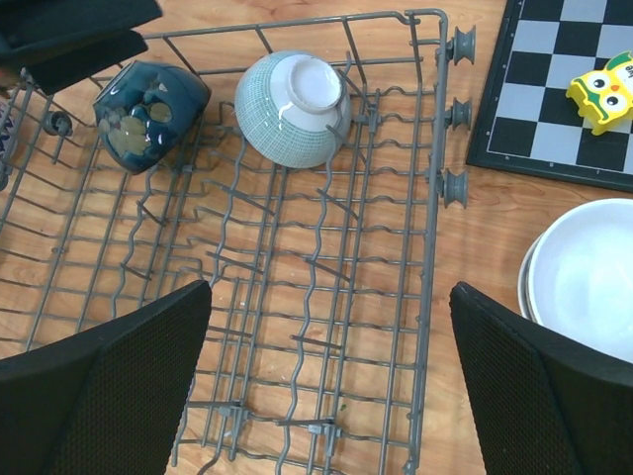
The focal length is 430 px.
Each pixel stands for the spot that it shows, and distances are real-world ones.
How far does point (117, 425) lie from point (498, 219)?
339mm

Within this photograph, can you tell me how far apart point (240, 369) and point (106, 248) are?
0.213 meters

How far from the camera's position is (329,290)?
0.385m

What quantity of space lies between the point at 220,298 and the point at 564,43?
399 millimetres

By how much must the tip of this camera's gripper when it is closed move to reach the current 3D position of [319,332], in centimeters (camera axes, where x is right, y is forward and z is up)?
(-0.1, 23.0, -6.6)

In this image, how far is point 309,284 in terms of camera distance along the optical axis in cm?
39.5

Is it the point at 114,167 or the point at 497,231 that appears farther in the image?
the point at 114,167

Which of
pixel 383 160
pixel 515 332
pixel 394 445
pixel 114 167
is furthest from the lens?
pixel 114 167

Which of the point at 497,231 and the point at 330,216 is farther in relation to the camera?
the point at 330,216

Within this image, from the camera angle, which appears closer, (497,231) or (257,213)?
(497,231)

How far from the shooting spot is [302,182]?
43.0 cm

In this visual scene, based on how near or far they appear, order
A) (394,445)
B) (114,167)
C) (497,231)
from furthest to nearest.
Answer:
(114,167) → (497,231) → (394,445)

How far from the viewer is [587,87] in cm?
33.0

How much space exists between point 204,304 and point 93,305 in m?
0.377

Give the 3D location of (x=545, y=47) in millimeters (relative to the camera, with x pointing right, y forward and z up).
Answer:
(209, 371, 173)

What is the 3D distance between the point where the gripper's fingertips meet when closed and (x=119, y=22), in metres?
0.189

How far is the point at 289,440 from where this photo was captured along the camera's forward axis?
1.175ft

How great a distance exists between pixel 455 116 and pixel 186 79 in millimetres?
254

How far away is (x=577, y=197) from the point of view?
0.344 meters

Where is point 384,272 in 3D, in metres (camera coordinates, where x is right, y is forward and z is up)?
(0.061, 0.376, -0.031)

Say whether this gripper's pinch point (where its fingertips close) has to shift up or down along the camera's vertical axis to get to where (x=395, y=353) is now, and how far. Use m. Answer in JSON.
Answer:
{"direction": "down", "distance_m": 0.078}

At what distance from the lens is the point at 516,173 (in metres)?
0.352

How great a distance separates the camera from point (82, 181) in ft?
1.698

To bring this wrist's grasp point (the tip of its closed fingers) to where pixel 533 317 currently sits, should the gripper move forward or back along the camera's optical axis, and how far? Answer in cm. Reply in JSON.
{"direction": "forward", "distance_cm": 10.7}

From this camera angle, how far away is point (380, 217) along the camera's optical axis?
1.291ft

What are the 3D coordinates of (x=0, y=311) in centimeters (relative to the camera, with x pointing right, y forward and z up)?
(-35.4, 50.1, -8.3)

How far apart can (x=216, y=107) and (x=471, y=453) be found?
1.405 feet
